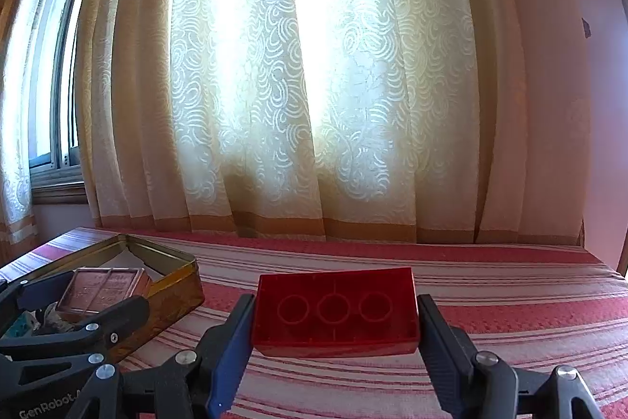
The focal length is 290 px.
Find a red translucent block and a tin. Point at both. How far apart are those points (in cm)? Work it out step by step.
Red translucent block: pixel (336, 310), depth: about 10.6 cm
Tin: pixel (178, 295), depth: about 26.8 cm
Difference in the image plane: about 16.8 cm
Depth difference = 26.8 - 10.6 = 16.2 cm
Straight-line distance = sqrt(difference in the image plane^2 + depth difference^2) = sqrt(16.8^2 + 16.2^2) = 23.3 cm
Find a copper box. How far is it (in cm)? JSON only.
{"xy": [102, 288], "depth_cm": 14.0}
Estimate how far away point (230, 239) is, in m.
0.496
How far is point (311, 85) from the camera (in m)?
0.421
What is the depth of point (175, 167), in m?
0.472
